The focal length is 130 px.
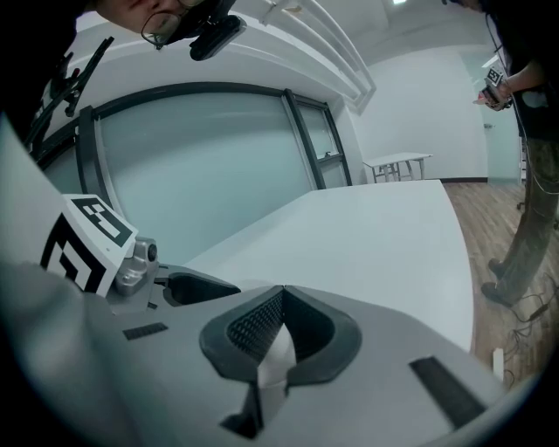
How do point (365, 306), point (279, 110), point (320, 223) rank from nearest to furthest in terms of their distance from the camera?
point (365, 306)
point (320, 223)
point (279, 110)

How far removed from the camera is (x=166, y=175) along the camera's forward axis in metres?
0.583

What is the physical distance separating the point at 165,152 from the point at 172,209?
341mm

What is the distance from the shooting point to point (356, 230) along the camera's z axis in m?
0.253

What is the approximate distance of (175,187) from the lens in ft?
2.054

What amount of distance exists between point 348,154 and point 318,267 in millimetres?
2025

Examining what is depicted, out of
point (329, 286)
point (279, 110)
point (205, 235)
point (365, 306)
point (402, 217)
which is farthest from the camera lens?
point (279, 110)

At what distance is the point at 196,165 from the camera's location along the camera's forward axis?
685 mm

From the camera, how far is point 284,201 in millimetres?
1146

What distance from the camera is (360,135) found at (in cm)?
184.6

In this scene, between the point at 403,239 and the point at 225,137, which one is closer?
the point at 403,239

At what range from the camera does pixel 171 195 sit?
61.5 cm

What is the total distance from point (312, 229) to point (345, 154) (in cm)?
191.1

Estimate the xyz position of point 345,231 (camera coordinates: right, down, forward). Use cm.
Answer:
(13.9, 1.9, 26.7)

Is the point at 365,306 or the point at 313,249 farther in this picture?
the point at 313,249

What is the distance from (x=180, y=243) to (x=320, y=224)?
2.538 feet

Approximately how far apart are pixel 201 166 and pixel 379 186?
93.0cm

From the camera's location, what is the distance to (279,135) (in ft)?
3.481

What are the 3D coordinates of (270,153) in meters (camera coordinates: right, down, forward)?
(-0.087, -0.579, 1.021)

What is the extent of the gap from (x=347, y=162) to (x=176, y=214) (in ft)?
6.922

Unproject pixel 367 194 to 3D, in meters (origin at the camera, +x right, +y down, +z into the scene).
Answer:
(0.295, -0.098, 0.400)

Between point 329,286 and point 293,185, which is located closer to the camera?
point 329,286

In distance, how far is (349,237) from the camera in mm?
243
